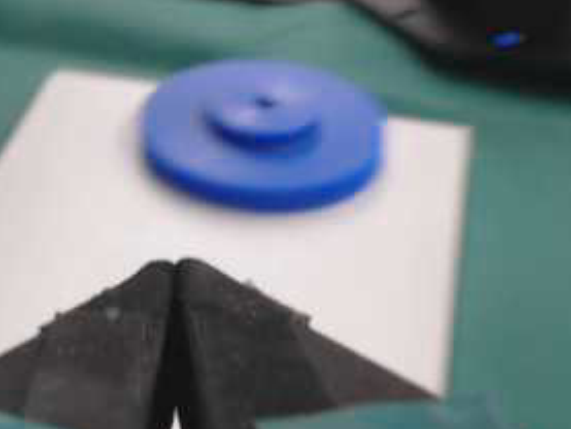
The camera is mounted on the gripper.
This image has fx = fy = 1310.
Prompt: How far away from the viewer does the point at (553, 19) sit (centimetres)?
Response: Close to 71 centimetres.

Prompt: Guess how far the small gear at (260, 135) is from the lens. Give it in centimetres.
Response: The camera is 59 centimetres from the small gear at (260, 135).

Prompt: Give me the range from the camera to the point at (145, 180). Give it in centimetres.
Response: Its depth is about 60 centimetres.

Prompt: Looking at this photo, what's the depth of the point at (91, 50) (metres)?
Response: Approximately 0.70 metres.

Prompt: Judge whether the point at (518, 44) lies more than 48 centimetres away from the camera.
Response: Yes.

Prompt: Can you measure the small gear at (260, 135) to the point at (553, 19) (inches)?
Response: I'd say 8 inches.

